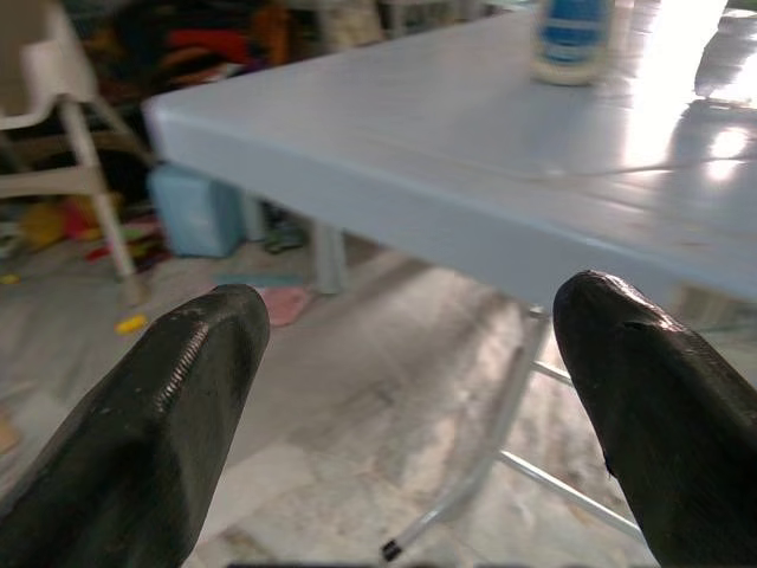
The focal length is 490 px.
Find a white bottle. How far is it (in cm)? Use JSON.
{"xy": [571, 38], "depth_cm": 33.6}
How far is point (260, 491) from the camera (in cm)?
91.6
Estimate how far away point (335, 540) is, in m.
0.836
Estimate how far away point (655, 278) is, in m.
0.178
